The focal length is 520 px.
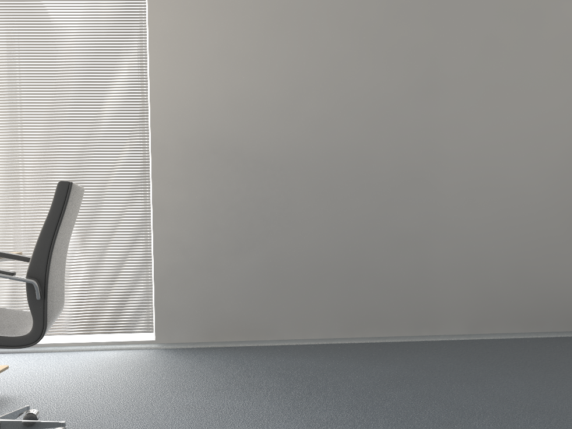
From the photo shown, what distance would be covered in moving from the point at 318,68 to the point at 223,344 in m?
2.00

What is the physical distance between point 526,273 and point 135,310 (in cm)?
275

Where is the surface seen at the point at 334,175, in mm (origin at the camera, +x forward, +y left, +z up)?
(3574, -336, 272)

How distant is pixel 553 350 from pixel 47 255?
301 cm

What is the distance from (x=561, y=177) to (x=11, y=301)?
12.9ft

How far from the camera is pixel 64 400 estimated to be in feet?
8.38

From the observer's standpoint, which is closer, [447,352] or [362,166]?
[447,352]

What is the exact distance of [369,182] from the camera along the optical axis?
11.8 feet

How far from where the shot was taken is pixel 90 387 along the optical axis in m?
2.75

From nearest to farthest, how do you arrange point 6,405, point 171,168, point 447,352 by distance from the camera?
1. point 6,405
2. point 447,352
3. point 171,168

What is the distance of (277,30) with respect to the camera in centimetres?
355

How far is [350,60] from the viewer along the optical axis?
357cm

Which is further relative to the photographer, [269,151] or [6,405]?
[269,151]

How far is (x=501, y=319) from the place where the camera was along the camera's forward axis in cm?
363

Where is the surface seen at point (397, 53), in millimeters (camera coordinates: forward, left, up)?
(3588, -773, 1116)

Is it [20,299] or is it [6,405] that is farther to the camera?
[20,299]

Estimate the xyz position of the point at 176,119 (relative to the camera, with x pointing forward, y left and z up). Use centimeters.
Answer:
(352, 75, 65)

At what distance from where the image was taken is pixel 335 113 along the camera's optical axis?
3571 millimetres

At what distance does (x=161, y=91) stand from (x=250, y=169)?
80cm

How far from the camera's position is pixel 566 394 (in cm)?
252

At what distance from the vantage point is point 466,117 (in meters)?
3.61

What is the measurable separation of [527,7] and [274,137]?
6.54 feet

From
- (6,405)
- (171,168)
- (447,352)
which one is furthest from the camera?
(171,168)
